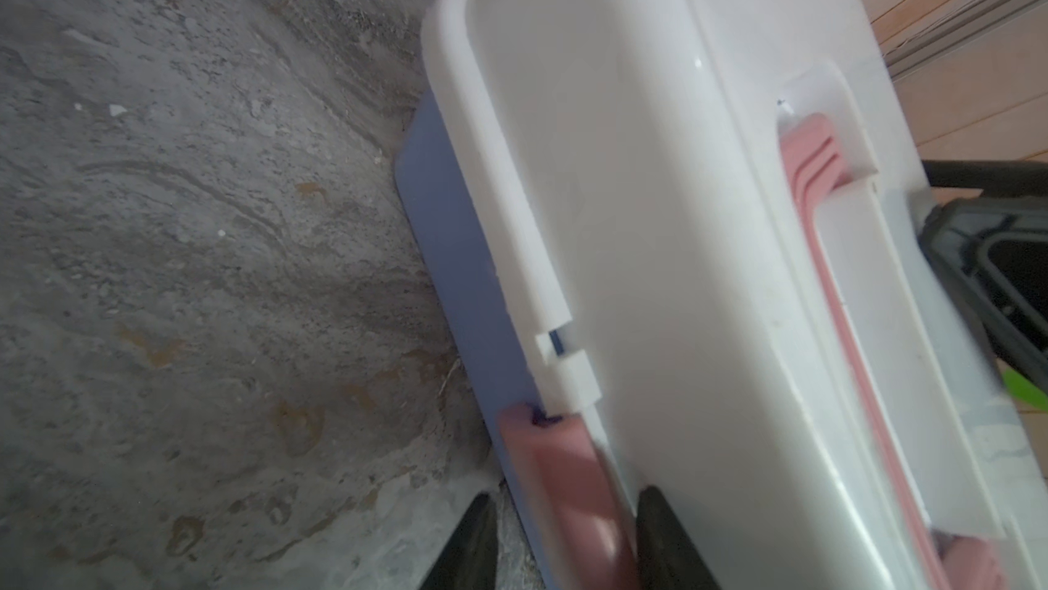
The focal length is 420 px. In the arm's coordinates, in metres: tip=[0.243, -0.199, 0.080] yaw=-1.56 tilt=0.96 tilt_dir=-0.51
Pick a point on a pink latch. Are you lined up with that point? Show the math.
Pink latch: pixel (574, 511)
Where the gripper would land, going straight down: (562, 518)
Error right in the image ≈ 0.001 m
Error up in the image ≈ 0.001 m
Image right, in the arm's axes = (cos(yaw), sin(yaw)) = (cos(-1.56), sin(-1.56)) = (0.011, -1.000)
Image up, in the arm's axes = (-sin(yaw), cos(yaw)) = (1.000, 0.011)
Move = error right × image right + error up × image up = 0.001 × (0.011, -1.000) + 0.001 × (1.000, 0.011) = (0.001, -0.001) m
Goal = tip + move = (0.243, -0.199) + (0.001, -0.001) = (0.244, -0.200) m
Length of the move = √(0.001² + (-0.001)²) = 0.001 m
Lined up (within 0.02 m)? 0.001 < 0.02, so yes
